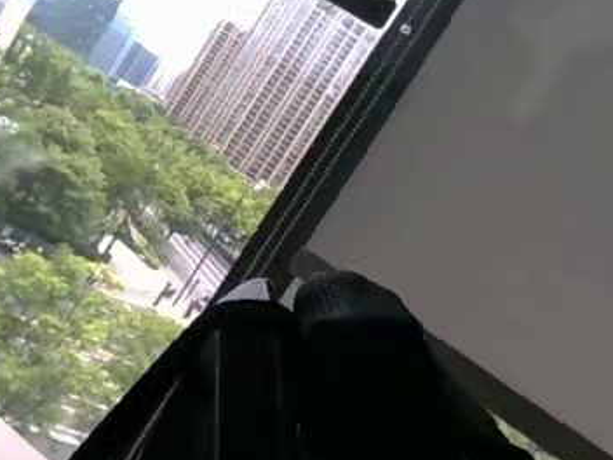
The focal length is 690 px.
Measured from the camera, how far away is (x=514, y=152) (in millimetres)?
673

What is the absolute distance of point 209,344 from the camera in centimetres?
7.2

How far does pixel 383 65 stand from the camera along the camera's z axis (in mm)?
704

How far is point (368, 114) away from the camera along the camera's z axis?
704 mm

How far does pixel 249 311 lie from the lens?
0.076 m

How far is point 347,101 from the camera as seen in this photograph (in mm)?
708

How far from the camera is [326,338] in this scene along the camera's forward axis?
0.072m

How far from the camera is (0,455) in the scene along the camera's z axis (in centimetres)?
48.6
